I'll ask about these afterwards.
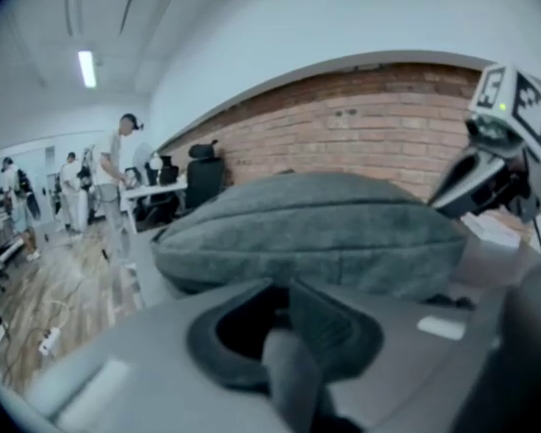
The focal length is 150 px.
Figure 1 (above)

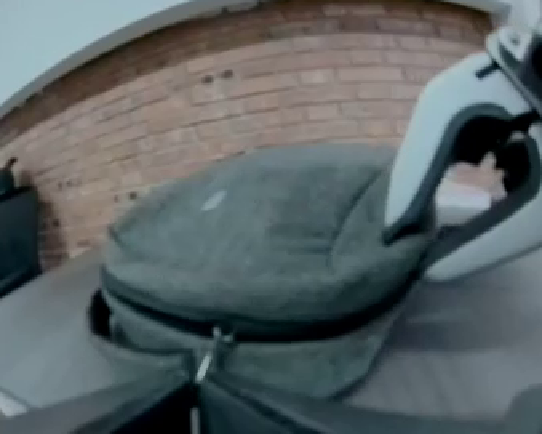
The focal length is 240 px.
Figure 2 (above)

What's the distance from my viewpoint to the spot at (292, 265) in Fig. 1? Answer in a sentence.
From where the picture was taken, the spot at (292, 265) in Fig. 1 is about 5 in away.
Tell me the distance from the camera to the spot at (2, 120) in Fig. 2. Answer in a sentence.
Along the camera's viewing axis, the spot at (2, 120) in Fig. 2 is 29 in out.
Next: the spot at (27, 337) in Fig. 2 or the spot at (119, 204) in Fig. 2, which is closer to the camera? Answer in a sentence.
Of the spot at (27, 337) in Fig. 2 and the spot at (119, 204) in Fig. 2, the shallower in depth is the spot at (27, 337) in Fig. 2.
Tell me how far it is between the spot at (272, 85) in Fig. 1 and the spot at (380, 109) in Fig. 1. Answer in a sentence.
The spot at (380, 109) in Fig. 1 lies at a distance from the spot at (272, 85) in Fig. 1 of about 24 in.
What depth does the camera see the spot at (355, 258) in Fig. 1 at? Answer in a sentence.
The z-distance from the camera to the spot at (355, 258) in Fig. 1 is 4 in.
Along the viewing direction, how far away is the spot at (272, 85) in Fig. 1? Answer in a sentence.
From the lens, the spot at (272, 85) in Fig. 1 is about 28 in away.
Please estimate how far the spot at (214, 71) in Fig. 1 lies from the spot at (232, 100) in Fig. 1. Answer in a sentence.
A string stretched from the spot at (214, 71) in Fig. 1 to the spot at (232, 100) in Fig. 1 would measure 16 in.
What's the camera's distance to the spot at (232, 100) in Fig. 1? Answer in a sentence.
Looking through the camera, the spot at (232, 100) in Fig. 1 is about 35 in away.
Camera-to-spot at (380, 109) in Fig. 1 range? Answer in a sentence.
The spot at (380, 109) in Fig. 1 appears at a camera distance of 19 in.
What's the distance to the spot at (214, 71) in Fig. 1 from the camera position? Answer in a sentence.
The picture puts the spot at (214, 71) in Fig. 1 at a depth of 35 in.
